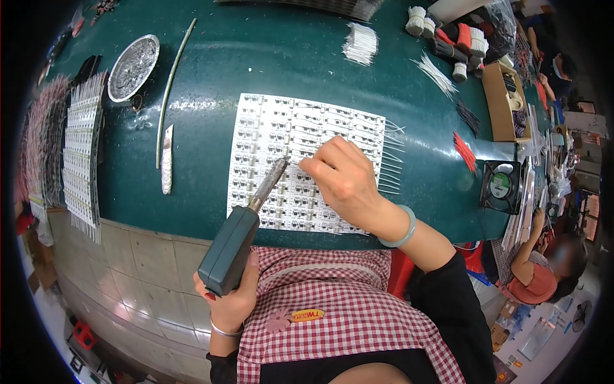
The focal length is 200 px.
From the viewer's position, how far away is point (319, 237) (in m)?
0.308

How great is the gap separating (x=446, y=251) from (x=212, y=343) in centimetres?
45.7

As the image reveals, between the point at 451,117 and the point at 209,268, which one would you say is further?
the point at 451,117

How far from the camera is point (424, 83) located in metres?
0.306

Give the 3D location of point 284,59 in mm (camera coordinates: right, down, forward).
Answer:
(-47, -208, 255)

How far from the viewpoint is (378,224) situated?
0.254 m

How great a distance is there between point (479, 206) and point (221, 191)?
1.873 feet

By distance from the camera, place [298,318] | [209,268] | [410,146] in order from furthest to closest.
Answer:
[410,146] > [298,318] > [209,268]

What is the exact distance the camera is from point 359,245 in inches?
12.76

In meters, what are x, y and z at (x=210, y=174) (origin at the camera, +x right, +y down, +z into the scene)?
(-0.153, -0.027, 0.263)

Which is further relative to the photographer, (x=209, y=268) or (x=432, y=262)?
(x=432, y=262)

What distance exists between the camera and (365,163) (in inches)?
9.15

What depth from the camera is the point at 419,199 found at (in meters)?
0.334

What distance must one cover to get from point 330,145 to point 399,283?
64.6cm

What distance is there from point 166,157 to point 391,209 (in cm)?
34.5

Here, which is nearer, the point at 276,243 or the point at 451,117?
the point at 276,243

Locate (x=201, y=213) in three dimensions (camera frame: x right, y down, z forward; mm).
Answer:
(-172, 32, 265)

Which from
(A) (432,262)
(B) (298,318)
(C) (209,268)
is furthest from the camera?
(A) (432,262)

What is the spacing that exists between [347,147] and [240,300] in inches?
8.61

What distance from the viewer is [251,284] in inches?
7.81

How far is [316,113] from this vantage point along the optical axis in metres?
0.276

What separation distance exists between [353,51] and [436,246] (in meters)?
0.352

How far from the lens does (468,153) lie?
33.8cm
